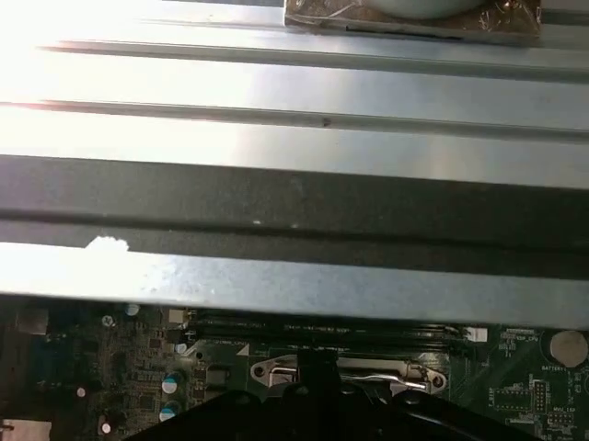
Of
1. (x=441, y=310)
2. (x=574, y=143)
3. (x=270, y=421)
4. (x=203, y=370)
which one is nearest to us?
(x=441, y=310)

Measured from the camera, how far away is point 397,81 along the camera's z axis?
0.23m

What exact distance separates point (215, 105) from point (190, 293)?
0.20 metres

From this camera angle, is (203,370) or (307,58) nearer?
(203,370)

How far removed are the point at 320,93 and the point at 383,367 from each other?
16.5 cm

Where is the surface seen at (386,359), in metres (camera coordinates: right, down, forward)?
(0.050, 0.071, 0.191)

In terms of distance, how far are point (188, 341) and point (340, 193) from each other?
16.9 centimetres

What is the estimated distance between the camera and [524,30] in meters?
0.22

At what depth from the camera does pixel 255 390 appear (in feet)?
0.62

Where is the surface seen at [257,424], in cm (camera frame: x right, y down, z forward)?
(-0.9, 5.3, 9.7)

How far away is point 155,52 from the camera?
0.764 ft

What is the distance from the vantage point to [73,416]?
17.9 centimetres

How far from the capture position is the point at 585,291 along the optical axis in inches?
1.87

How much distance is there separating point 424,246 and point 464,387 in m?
0.18

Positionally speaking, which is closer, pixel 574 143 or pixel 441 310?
pixel 441 310

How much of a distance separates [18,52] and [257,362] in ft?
0.80

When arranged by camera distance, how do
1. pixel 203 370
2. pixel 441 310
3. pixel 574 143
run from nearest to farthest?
pixel 441 310
pixel 203 370
pixel 574 143

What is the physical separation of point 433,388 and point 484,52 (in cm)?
20.5

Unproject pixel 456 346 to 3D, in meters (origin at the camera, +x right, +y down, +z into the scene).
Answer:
(0.087, 0.065, 0.191)

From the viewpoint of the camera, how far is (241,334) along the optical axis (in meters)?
0.19

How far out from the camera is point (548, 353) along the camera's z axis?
18.9cm

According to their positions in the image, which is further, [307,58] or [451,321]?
[307,58]

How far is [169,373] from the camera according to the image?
0.19 metres
